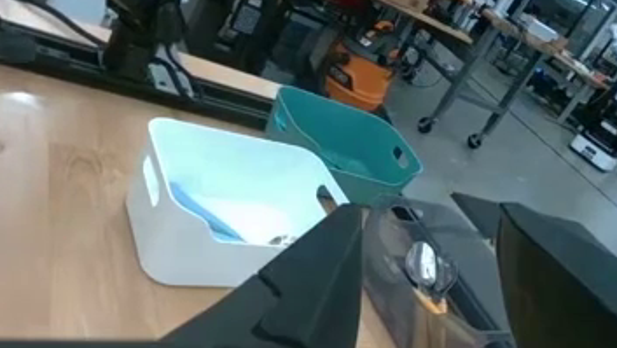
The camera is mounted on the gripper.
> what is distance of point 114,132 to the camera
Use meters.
Maybe 0.633 m.
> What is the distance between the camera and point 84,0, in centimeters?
Point 84,0 sits about 207.2 cm away.
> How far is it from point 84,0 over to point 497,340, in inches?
Roughly 78.0 in in a straight line.
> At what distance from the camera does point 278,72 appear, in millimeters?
Its depth is about 3333 mm.
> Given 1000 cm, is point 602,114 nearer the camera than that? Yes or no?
yes
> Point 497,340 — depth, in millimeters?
Its depth is about 537 mm.
